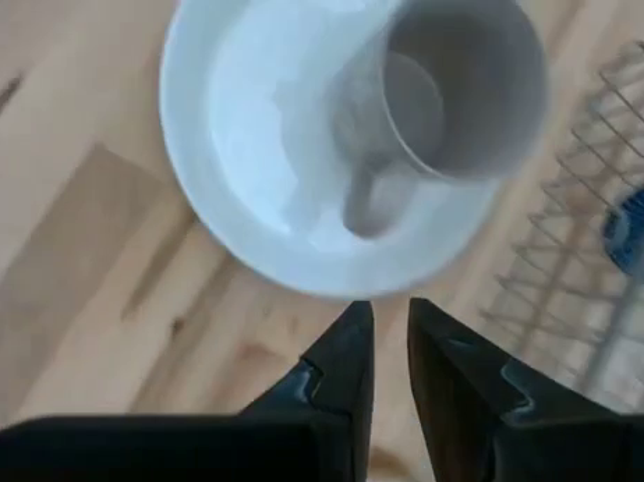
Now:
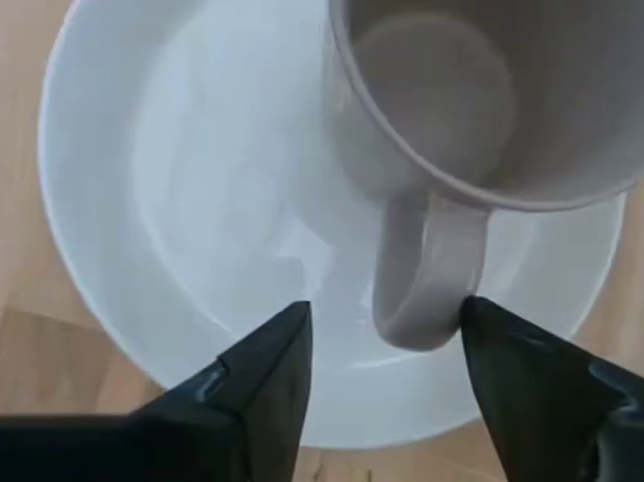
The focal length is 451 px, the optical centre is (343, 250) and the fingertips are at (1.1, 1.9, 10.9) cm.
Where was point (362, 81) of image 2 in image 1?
[383, 84]
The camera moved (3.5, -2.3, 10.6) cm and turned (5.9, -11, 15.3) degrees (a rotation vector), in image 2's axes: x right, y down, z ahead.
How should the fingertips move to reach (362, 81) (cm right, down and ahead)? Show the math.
Match in image 1: (383, 84)
Lens distortion: small
With the camera's turn undone = (383, 84) rotated by (-5.9, 11, -15.3) degrees = (429, 115)
Disparity in x = 429 − 362 = 67 px
Pixels from centre = 429 − 343 = 86 px
Depth = (focal length × move right − pixels from centre × move ahead) / disparity = (451 × 3.5 − 86 × 10.6) / 67 = (1578.5 − 911.6) / 67 = 666.9 / 67 = 10.0 cm
Right of the camera = (x − centre x) × depth / focal length = (362 − 343) × 10.0 / 451 = 0.4 cm
Down from the camera = (y − centre y) × depth / focal length = (81 − 250) × 10.0 / 451 = -3.7 cm
From the fingertips = (right, down, depth) − fingertips = (0.4, -3.7, 10.0) − (1.1, 1.9, 10.9) = (-0.7, -5.6, -0.9) cm
Between the fingers? no
